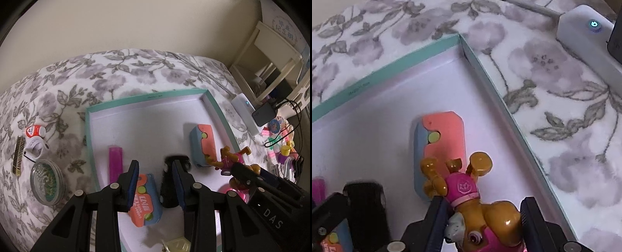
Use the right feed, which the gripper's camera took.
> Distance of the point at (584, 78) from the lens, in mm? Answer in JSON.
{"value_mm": 210}
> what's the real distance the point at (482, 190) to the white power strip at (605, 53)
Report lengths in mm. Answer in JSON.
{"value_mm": 166}
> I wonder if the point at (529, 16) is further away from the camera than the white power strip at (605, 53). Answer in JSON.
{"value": true}
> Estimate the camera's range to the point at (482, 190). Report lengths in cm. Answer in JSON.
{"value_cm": 18.1}
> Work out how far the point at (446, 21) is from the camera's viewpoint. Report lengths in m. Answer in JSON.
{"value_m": 0.271}
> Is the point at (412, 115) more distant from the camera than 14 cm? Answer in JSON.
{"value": true}
